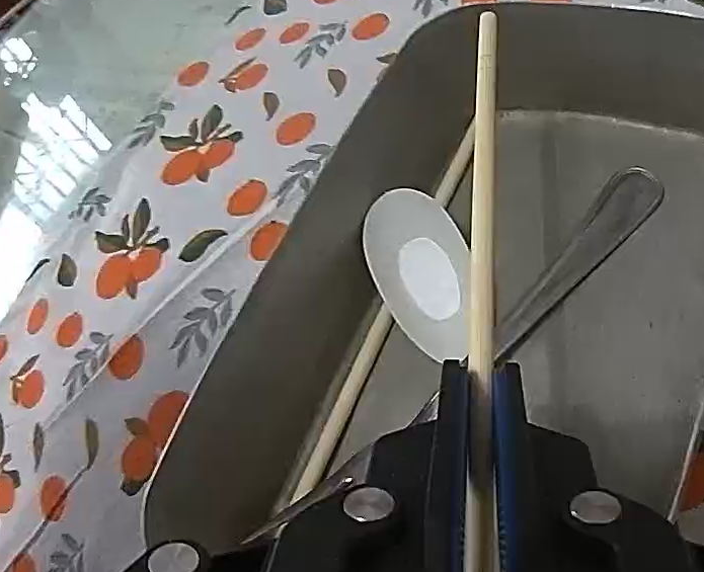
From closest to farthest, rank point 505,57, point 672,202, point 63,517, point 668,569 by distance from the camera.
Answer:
point 668,569
point 672,202
point 505,57
point 63,517

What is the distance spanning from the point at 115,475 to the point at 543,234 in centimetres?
19.3

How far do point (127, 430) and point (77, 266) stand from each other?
0.116 metres

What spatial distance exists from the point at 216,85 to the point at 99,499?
0.236 meters

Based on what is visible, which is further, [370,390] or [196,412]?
[370,390]

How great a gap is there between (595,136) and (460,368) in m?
0.137

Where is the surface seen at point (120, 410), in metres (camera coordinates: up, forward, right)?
(-0.054, 0.253, -0.101)

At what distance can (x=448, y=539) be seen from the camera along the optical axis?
77 mm

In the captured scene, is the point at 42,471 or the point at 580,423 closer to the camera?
the point at 580,423

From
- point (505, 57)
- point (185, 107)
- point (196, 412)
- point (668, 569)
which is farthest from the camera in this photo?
point (185, 107)

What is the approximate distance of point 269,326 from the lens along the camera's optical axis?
0.183 m

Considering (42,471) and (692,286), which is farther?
(42,471)

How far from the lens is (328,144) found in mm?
279

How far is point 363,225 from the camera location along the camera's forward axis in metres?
0.207

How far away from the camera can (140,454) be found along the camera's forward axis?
0.238 m

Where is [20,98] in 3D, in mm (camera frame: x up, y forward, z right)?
(167, 524, -329)

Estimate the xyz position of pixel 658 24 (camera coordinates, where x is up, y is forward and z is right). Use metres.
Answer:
(0.082, 0.167, 0.094)

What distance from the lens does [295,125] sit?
0.297 m

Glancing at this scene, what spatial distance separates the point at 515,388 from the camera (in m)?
0.111

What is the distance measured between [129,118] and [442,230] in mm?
273

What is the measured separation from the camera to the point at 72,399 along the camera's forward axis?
0.270 metres

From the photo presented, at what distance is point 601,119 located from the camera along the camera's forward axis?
216mm

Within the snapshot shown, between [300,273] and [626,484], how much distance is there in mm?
112
